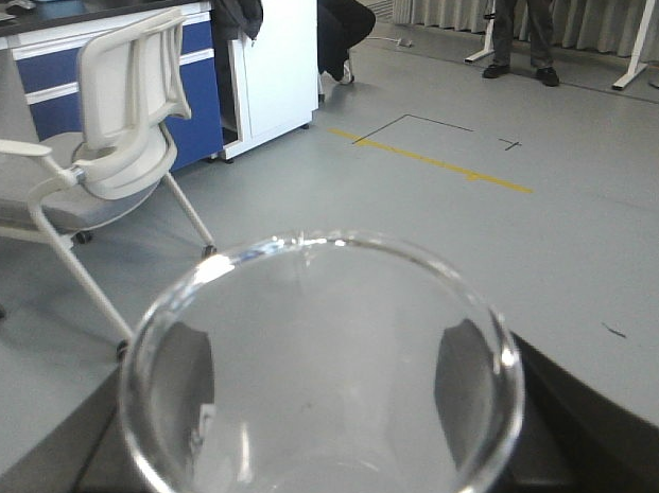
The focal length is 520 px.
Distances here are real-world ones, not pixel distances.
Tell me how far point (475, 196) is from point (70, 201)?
1.588 meters

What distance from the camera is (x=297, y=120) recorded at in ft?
9.177

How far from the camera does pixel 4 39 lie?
5.200ft

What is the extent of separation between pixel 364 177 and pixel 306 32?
82.3cm

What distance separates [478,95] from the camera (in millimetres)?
3331

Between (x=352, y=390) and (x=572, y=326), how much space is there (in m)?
1.687

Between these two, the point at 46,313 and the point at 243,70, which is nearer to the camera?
the point at 46,313

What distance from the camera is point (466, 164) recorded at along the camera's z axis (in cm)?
252.0

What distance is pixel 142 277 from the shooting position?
70.73 inches

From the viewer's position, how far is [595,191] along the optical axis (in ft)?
7.573

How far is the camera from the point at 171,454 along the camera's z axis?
0.089 metres

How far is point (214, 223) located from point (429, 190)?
939 mm

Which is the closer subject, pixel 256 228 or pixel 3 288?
pixel 3 288

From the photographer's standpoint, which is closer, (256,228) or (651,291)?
(651,291)

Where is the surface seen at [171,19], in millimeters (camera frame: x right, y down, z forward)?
(-390, -562, 1279)

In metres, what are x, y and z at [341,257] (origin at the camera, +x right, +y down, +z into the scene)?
(0.002, 0.002, 0.110)

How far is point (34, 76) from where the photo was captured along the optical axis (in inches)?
66.67

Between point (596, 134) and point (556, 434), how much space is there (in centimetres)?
313.9

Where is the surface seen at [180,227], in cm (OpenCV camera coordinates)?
(-58.5, -7.6, 206.1)

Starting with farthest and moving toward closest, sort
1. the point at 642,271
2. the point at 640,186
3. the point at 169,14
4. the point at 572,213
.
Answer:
the point at 640,186
the point at 572,213
the point at 642,271
the point at 169,14

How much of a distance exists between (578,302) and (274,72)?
1.688 meters

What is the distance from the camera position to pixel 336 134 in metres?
2.837

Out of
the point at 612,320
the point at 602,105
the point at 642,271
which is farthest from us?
the point at 602,105
